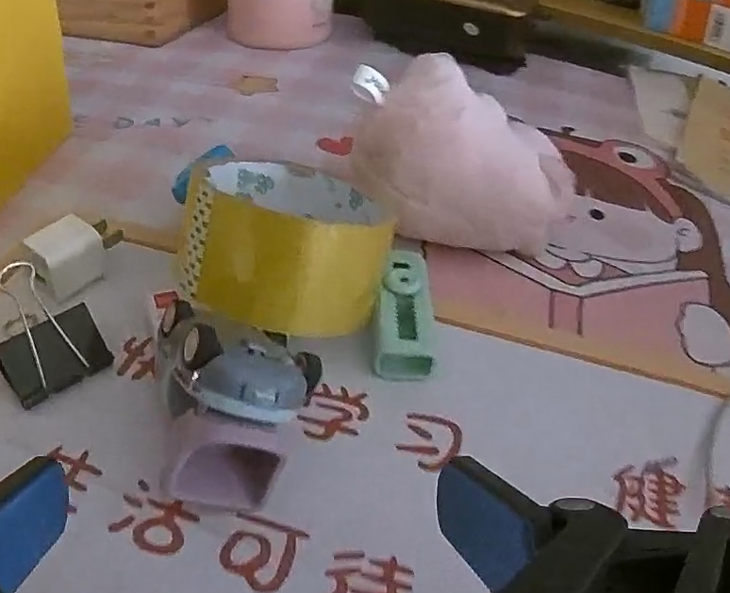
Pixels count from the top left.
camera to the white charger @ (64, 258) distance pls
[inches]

10.8 in

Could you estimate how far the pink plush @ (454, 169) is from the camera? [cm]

29.6 cm

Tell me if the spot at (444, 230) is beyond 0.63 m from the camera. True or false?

false

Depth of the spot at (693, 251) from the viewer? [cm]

36.1 cm

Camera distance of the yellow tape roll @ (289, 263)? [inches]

9.3 in

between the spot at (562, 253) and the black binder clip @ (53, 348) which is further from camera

the spot at (562, 253)

